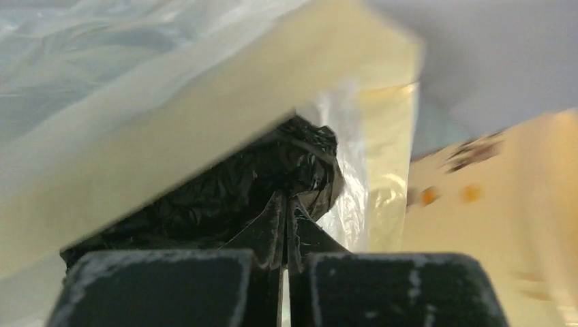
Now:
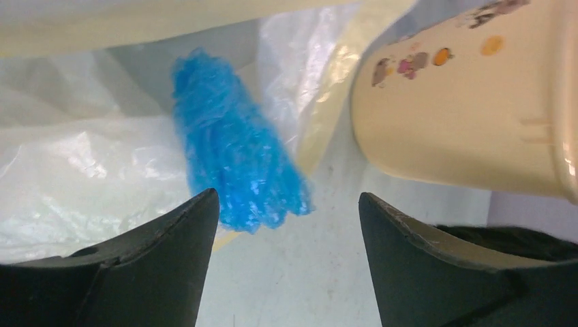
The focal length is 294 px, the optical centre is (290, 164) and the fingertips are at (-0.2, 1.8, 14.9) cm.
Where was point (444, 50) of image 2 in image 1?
[429, 191]
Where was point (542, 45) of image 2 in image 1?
[514, 202]
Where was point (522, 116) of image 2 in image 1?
[511, 268]
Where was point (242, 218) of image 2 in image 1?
out of view
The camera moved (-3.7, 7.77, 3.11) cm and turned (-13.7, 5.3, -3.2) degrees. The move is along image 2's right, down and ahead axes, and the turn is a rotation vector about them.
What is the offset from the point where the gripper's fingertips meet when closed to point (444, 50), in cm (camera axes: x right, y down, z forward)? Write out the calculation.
Match in image 1: (429, 191)
Lens distortion: small
With the camera's turn undone = (429, 191) rotated by (13.7, -5.3, 3.2) degrees = (398, 127)
Shift in y = 127 − 50 = 77 px
Pixels from centre = 127 − 164 = -37 px
Depth = (focal length × move down − pixels from centre × move ahead) / shift = (294 × 7.77 − (-37) × 3.11) / 77 = (2284.38 − (-115.07)) / 77 = 2399.45 / 77 = 31.2 cm
Right of the camera ≈ 16.6 cm
Down from the camera ≈ -12.2 cm
From the fingertips = (right, down, depth) − fingertips = (16.6, -12.2, 31.2) − (-0.2, 1.8, 14.9) = (16.8, -14.0, 16.3) cm
Would the fingertips close on that exact spot? no
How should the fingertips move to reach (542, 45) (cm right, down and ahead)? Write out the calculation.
Match in image 1: (514, 202)
Lens distortion: small
With the camera's turn undone = (514, 202) rotated by (13.7, -5.3, 3.2) degrees = (472, 142)
Shift in y = 142 − 45 = 97 px
Pixels from centre = 142 − 164 = -22 px
Depth = (focal length × move down − pixels from centre × move ahead) / shift = (294 × 7.77 − (-22) × 3.11) / 97 = (2284.38 − (-68.42)) / 97 = 2352.8 / 97 = 24.3 cm
Right of the camera ≈ 21.1 cm
Down from the camera ≈ -9.9 cm
From the fingertips = (right, down, depth) − fingertips = (21.1, -9.9, 24.3) − (-0.2, 1.8, 14.9) = (21.3, -11.7, 9.4) cm
Would the fingertips close on that exact spot? no
